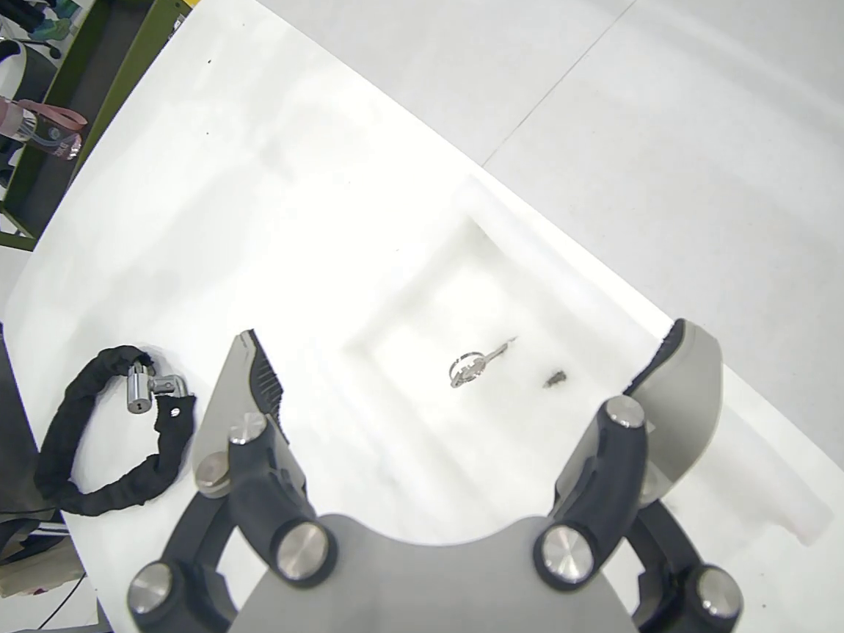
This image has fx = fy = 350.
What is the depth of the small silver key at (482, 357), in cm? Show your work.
Actual size: about 5.0 cm
Edge pixels: (450, 379), (512, 338)
Apparent size = sqrt((512 - 450)^2 + (379 - 338)^2) = 74 px
Distance from the camera = focal length * actual size / apparent size = 350 * 5.0 / 74 = 23.6 cm
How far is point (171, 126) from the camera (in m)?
0.384
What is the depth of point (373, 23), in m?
1.047
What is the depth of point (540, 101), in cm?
86.5
